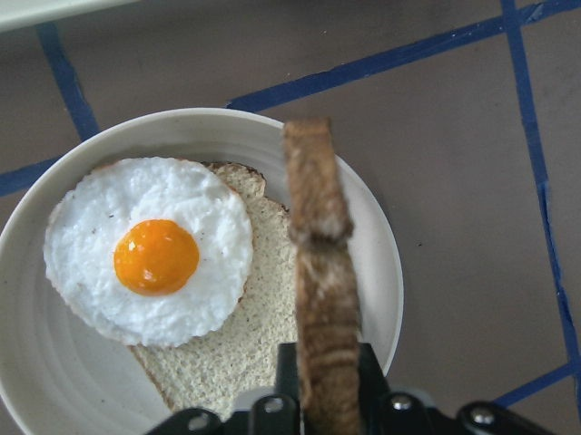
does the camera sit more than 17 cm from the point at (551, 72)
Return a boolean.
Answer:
True
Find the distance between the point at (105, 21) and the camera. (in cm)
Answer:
Approximately 19.8 cm
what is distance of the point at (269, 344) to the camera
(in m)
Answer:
Approximately 0.222 m
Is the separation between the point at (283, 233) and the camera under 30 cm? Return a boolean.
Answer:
True
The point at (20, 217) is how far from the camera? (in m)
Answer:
Approximately 0.179 m
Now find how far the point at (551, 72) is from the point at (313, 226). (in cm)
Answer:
Approximately 22.6 cm
